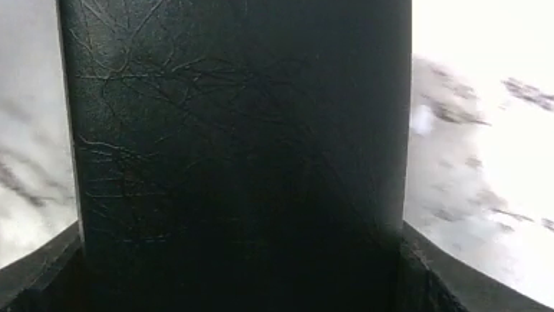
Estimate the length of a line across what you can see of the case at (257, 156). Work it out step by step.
Real span ≈ 5.9 cm
Opposite edges: (73, 156), (405, 156)
Apparent span = 405 − 73 = 332 px
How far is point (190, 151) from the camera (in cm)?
9.3
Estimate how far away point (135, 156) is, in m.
0.09
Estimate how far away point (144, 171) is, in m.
0.09
